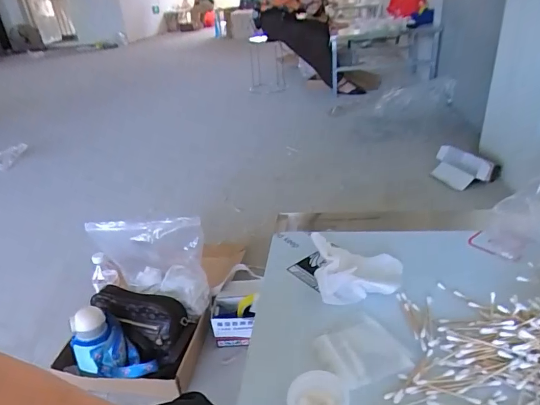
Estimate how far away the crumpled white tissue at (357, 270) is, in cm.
53.2
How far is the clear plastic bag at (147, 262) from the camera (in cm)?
102.5
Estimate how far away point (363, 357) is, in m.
0.422
